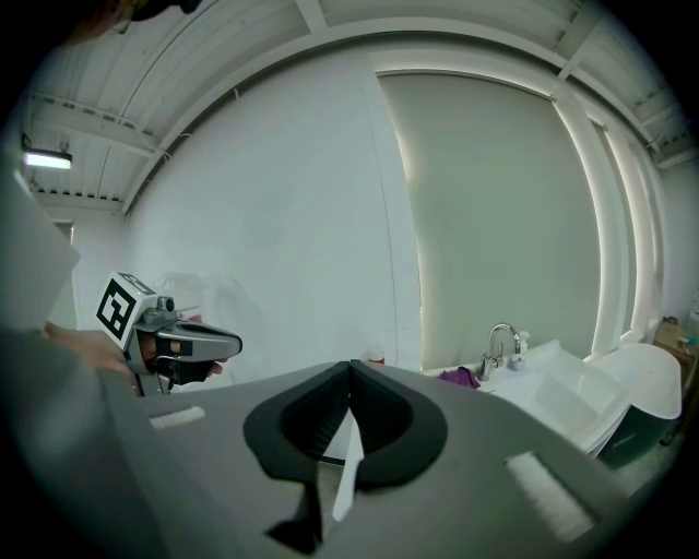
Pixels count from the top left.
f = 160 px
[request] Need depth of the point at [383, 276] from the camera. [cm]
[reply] About 58.3 centimetres
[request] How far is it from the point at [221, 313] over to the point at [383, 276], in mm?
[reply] About 887 millimetres
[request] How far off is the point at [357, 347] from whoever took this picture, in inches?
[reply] About 24.5 inches
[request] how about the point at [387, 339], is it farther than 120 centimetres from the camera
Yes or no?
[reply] No
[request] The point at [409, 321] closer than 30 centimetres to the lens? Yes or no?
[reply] No
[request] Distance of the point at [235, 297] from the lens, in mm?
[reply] About 744 millimetres
